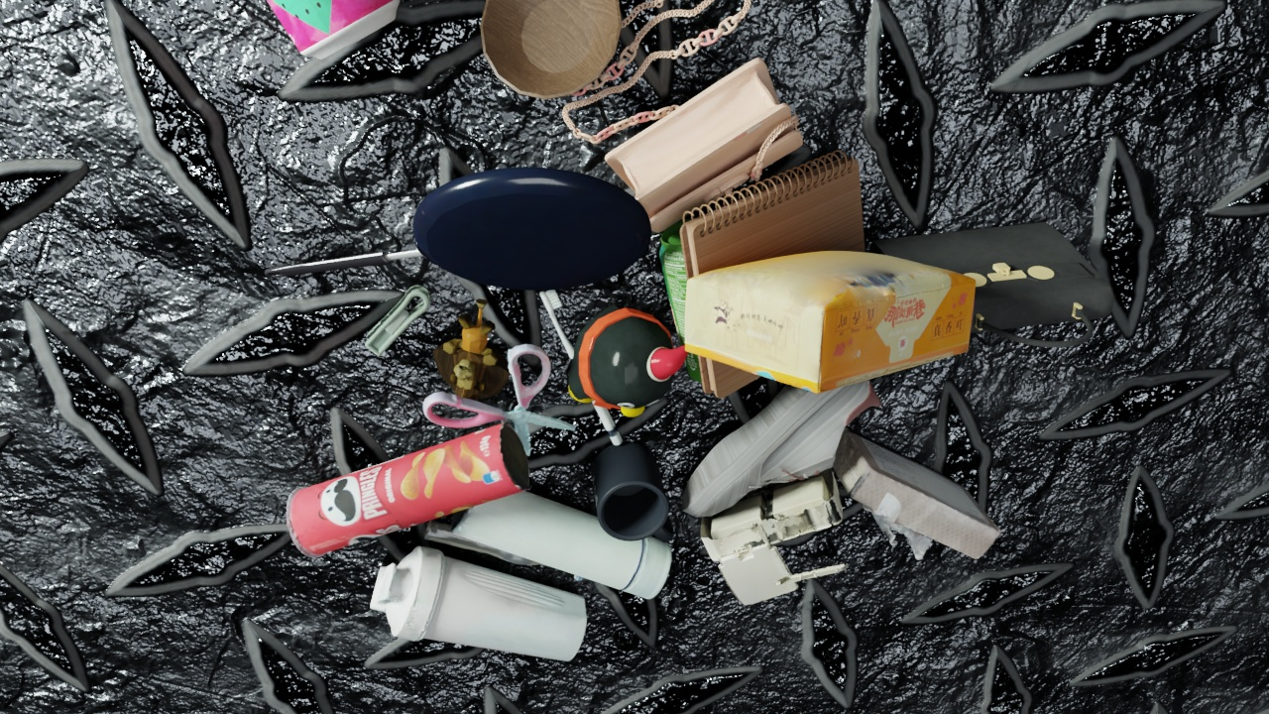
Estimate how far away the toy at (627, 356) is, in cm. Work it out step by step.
Edges: (579, 337), (678, 370)
Real size across the line of sight ≈ 9.8 cm
Size in pixels = √((678 - 579)² + (370 - 337)²) = 104 px
Focal length ≈ 910 px
Distance = focal length · real size / size in pixels = 910 · 9.8 / 104 = 85.8 cm
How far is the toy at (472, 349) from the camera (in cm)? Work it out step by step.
Edges: (458, 318), (485, 399)
Real size across the line of sight ≈ 8.0 cm
Size in pixels = √((485 - 458)² + (399 - 318)²) = 85 px
Distance = focal length · real size / size in pixels = 910 · 8.0 / 85 = 85.6 cm
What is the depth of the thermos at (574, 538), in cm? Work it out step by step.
Edges: (466, 511), (668, 575)
Real size across the line of sight ≈ 22.2 cm
Size in pixels = √((668 - 466)² + (575 - 511)²) = 212 px
Distance = focal length · real size / size in pixels = 910 · 22.2 / 212 = 95.3 cm
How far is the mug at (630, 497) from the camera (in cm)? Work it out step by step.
Edges: (630, 442), (630, 541)
Real size across the line of sight ≈ 10.2 cm
Size in pixels = 541 - 442 = 99 px
Distance = focal length · real size / size in pixels = 910 · 10.2 / 99 = 93.8 cm
